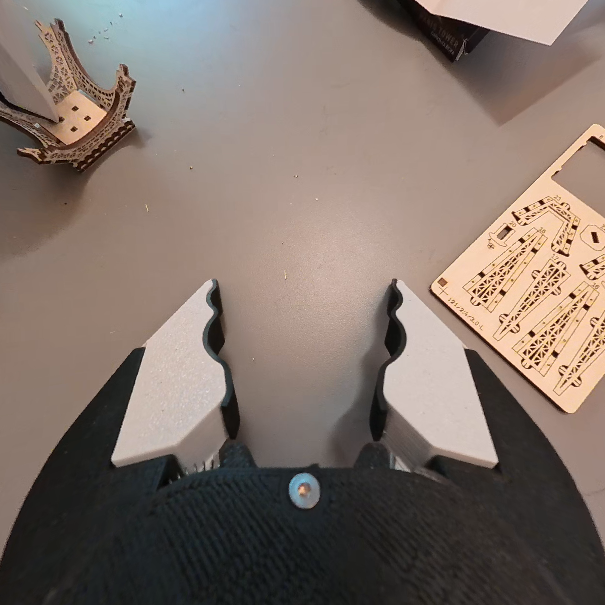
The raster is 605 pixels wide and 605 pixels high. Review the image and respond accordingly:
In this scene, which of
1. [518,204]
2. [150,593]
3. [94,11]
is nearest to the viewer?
[150,593]

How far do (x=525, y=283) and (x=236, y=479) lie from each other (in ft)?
0.572

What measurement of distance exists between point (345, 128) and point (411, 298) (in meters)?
0.134

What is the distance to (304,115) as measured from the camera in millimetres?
183

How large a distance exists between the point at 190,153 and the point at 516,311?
0.217 m

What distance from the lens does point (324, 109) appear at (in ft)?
0.605

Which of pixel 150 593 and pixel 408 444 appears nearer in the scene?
pixel 150 593

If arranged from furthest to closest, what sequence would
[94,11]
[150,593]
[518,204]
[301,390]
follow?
[94,11] → [518,204] → [301,390] → [150,593]

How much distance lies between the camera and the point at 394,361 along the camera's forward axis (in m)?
0.082

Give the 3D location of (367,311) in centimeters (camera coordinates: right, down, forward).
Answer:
(3.6, 0.5, 14.9)

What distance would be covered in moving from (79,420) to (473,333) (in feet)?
0.548

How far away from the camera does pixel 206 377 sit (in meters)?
0.077

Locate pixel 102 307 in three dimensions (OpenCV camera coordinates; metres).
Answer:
(-0.110, 0.003, 0.151)

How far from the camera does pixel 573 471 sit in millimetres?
127

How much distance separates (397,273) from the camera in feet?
0.506

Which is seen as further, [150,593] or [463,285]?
[463,285]

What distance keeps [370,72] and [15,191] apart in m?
0.247

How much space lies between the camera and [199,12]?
20.8 centimetres

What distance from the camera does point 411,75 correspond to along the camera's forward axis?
19.1 centimetres

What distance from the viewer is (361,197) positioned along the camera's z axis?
0.167 metres

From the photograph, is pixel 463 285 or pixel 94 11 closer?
pixel 463 285

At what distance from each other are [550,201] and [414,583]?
20.8cm

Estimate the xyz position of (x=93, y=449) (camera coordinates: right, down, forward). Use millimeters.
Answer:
(-46, 32, 60)
